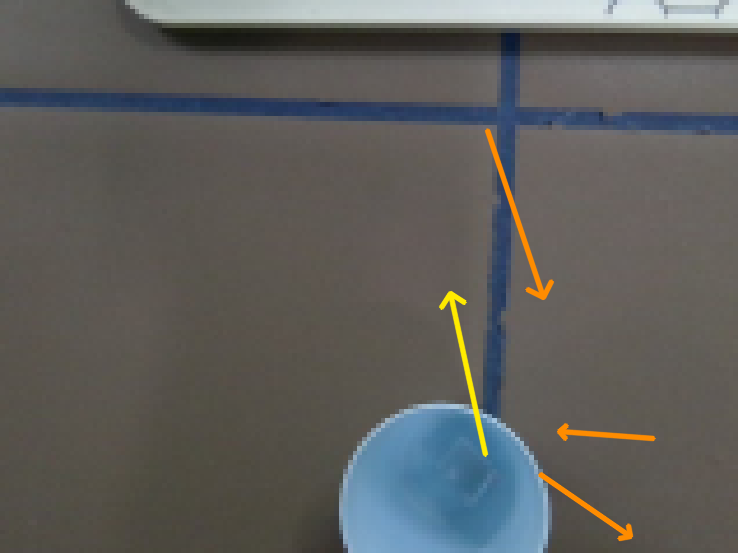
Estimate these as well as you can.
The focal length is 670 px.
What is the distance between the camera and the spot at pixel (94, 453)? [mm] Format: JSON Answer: {"estimate_mm": 355}
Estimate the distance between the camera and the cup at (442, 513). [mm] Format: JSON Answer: {"estimate_mm": 319}
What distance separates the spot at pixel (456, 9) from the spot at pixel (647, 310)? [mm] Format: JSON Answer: {"estimate_mm": 183}
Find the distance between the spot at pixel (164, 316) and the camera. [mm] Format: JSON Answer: {"estimate_mm": 356}
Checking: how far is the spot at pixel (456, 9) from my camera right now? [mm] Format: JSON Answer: {"estimate_mm": 346}
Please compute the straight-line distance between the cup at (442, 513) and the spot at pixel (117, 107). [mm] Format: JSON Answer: {"estimate_mm": 271}
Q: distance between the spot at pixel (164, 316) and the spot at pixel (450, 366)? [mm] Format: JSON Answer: {"estimate_mm": 151}
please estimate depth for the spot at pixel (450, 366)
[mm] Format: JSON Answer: {"estimate_mm": 334}
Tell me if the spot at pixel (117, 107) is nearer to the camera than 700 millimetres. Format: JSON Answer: {"estimate": true}
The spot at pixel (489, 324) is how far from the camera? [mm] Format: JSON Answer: {"estimate_mm": 333}
